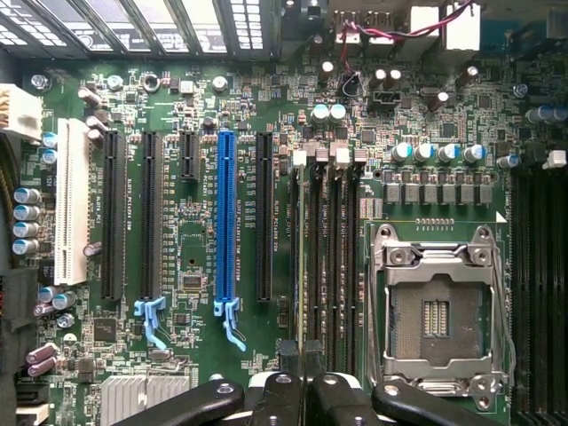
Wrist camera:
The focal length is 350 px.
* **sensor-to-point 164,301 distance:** 7.6 inches
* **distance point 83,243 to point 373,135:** 6.7 inches
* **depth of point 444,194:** 7.6 inches
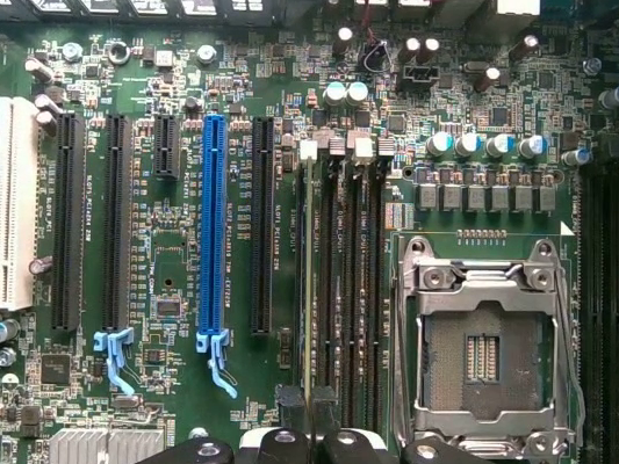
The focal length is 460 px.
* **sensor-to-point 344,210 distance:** 7.8 inches
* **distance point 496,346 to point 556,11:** 6.0 inches
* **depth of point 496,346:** 7.9 inches
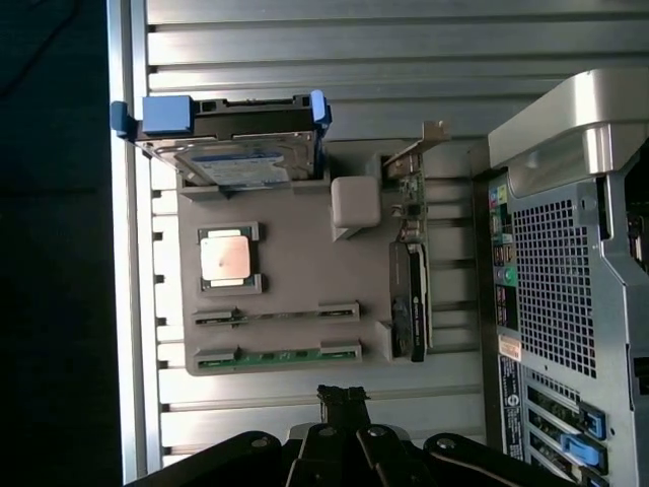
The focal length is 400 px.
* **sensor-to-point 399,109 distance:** 15.3 inches
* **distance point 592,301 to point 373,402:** 8.2 inches
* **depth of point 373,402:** 14.6 inches
